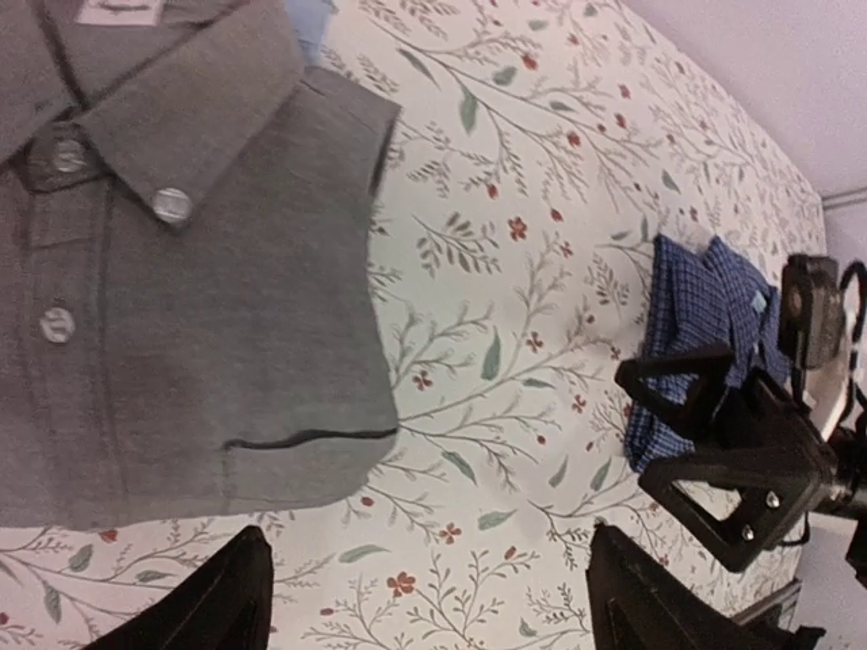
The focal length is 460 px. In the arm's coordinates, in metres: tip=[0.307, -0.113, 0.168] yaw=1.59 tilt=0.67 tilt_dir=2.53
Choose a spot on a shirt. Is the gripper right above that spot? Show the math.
Shirt: at (194, 371)
Where the gripper would land: (331, 461)
Offset right in the image ≈ -0.054 m
Offset up in the image ≈ 0.038 m
Image right, in the arm's axes = (cos(yaw), sin(yaw)) = (cos(1.59), sin(1.59)) = (-0.019, 1.000)
Image up, in the arm's axes = (-sin(yaw), cos(yaw)) = (-1.000, -0.019)
Move = offset right * image right + offset up * image up = -0.054 * (-0.019, 1.000) + 0.038 * (-1.000, -0.019) = (-0.037, -0.055) m
Goal = tip + move = (0.307, -0.113) + (-0.037, -0.055) = (0.270, -0.168) m
Distance to move = sqrt((-0.037)^2 + (-0.055)^2) = 0.066 m
Lined up (within 0.02 m)? 0.066 >= 0.02, so no
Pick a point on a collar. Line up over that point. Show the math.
Collar: at (170, 127)
Where the gripper would land: (331, 461)
Offset right in the image ≈ -0.068 m
Offset up in the image ≈ 0.120 m
Image right, in the arm's axes = (cos(yaw), sin(yaw)) = (cos(1.59), sin(1.59)) = (-0.019, 1.000)
Image up, in the arm's axes = (-sin(yaw), cos(yaw)) = (-1.000, -0.019)
Move = offset right * image right + offset up * image up = -0.068 * (-0.019, 1.000) + 0.120 * (-1.000, -0.019) = (-0.119, -0.070) m
Goal = tip + move = (0.307, -0.113) + (-0.119, -0.070) = (0.188, -0.183) m
Distance to move = sqrt((-0.119)^2 + (-0.070)^2) = 0.138 m
Already lined up (within 0.02 m)? 0.138 >= 0.02, so no
